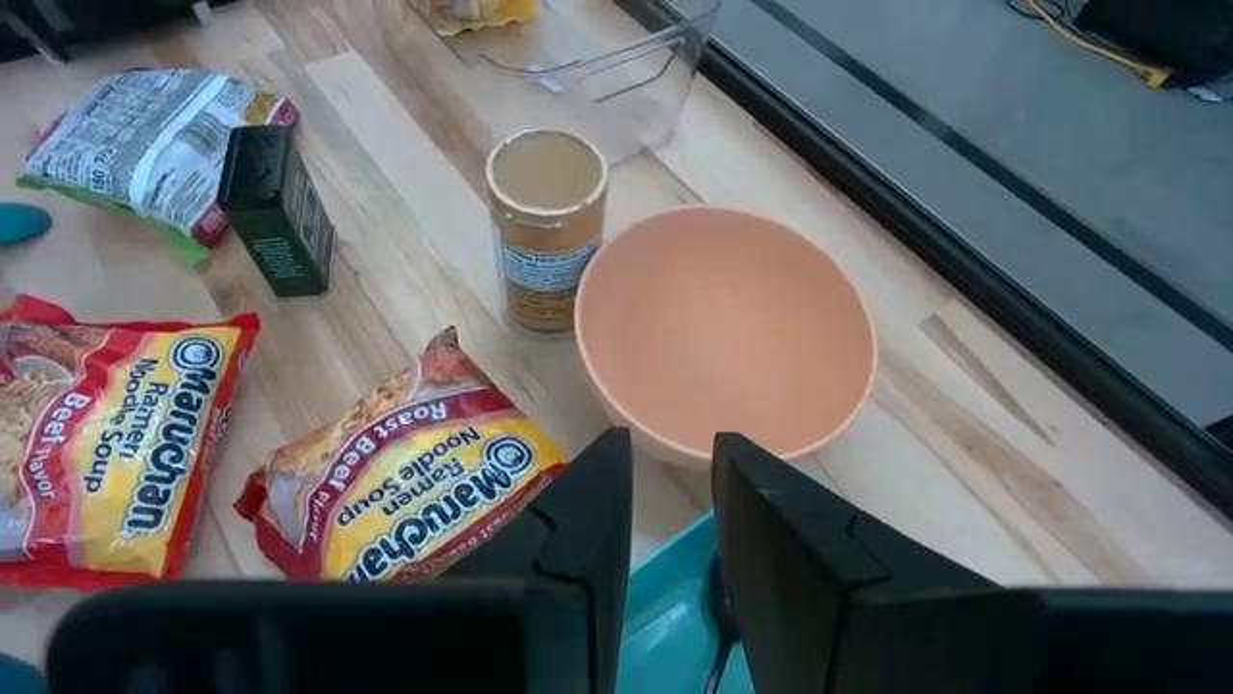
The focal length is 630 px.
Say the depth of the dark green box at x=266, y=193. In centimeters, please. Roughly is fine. 31 centimeters
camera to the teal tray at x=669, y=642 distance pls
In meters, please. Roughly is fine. 0.29 meters
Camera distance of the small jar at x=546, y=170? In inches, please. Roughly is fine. 12 inches
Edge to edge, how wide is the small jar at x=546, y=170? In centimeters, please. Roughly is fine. 5 centimeters
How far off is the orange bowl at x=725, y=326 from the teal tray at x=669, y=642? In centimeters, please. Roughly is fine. 17 centimeters
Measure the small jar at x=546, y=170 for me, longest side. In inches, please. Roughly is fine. 4 inches
